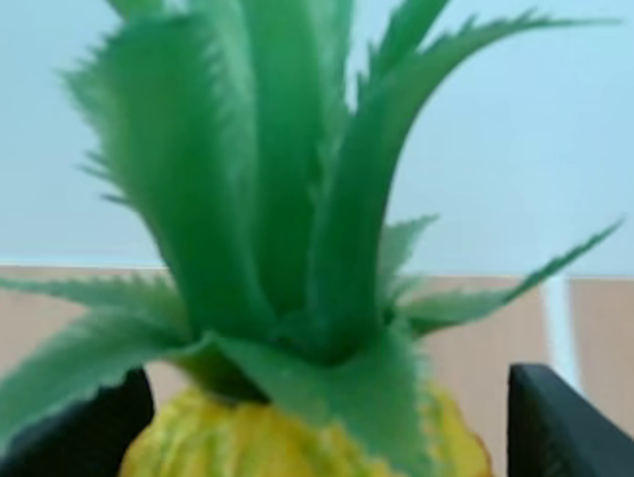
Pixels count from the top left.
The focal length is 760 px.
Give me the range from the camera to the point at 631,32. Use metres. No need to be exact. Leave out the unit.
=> 0.25
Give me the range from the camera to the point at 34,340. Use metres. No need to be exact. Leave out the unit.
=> 0.40
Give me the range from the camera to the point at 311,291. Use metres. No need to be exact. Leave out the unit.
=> 0.10
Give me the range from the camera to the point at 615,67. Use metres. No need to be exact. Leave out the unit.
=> 0.27
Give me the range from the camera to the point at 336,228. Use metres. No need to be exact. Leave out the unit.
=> 0.10
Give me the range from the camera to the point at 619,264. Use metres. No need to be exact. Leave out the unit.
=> 0.39
